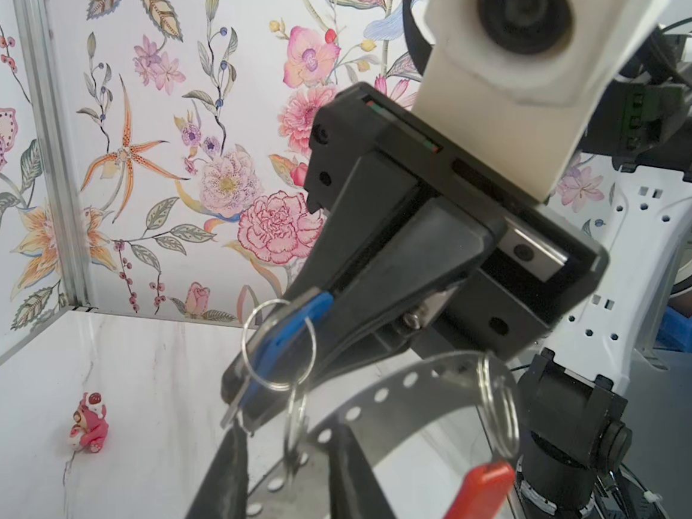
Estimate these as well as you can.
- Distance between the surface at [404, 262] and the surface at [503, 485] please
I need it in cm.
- 5.3 cm
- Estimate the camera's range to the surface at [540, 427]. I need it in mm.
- 424 mm
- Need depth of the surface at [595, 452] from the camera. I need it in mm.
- 416 mm
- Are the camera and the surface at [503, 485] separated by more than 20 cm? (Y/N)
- N
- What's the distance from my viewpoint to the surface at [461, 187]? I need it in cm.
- 12.7 cm
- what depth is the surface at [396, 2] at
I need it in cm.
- 58.6 cm
